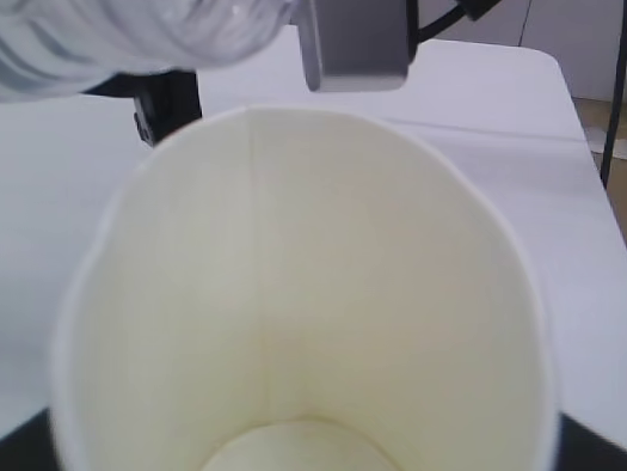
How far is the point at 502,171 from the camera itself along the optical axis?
37.1 cm

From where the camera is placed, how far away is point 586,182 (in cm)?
36.4

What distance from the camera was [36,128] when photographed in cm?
39.2

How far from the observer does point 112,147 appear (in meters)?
0.375

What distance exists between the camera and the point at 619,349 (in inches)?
10.38

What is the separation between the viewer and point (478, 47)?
52.8 centimetres

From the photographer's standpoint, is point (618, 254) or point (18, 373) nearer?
point (18, 373)

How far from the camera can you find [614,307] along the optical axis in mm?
283

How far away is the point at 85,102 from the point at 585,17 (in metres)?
1.611

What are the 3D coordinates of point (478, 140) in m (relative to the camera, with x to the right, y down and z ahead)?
(0.111, -0.064, 0.400)

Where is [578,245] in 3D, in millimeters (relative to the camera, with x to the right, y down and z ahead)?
(139, 5, 318)

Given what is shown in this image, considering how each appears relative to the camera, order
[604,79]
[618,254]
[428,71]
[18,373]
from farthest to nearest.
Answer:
[604,79] > [428,71] > [618,254] > [18,373]

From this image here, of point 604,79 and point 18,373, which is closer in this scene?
point 18,373

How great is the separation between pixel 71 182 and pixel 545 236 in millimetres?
270

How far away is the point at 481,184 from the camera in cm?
35.8

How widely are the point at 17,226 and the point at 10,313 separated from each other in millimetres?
67

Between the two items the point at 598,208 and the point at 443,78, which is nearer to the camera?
the point at 598,208

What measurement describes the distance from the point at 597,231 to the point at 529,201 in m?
0.039

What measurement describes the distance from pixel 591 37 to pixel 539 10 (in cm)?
17.0

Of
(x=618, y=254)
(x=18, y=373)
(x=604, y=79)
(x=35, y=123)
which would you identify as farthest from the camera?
(x=604, y=79)

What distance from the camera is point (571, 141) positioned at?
1.318 ft

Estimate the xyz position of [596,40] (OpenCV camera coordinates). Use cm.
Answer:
(79.5, -55.1, 168.2)

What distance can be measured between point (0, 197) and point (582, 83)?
70.73 inches
